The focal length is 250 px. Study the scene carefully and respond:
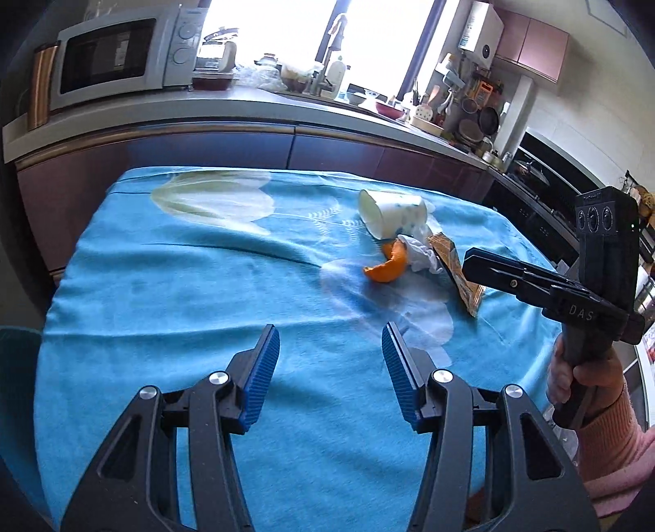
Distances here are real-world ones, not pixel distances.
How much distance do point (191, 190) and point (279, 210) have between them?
0.115 m

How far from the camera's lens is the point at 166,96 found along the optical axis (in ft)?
1.225

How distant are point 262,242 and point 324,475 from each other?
0.197 meters

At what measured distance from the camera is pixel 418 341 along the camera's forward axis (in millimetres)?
203

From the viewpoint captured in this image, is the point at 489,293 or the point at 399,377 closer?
the point at 399,377

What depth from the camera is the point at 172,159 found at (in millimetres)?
428

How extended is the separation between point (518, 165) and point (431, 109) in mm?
701

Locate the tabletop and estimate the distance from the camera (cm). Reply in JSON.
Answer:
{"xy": [172, 287], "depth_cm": 16.7}

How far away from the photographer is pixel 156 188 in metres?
0.248

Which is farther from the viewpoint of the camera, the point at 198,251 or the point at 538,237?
the point at 538,237

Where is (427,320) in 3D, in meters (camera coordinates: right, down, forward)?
(0.093, 0.053, 0.226)

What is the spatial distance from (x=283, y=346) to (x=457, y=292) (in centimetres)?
21.8

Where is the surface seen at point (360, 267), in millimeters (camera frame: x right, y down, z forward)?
(30, 3, 255)

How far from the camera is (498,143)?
4.985 ft

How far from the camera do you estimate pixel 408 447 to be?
0.423 ft

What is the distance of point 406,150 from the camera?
0.821 m

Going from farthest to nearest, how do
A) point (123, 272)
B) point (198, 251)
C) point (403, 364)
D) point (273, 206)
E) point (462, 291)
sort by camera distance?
point (273, 206)
point (462, 291)
point (198, 251)
point (123, 272)
point (403, 364)

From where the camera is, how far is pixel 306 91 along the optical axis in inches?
35.80
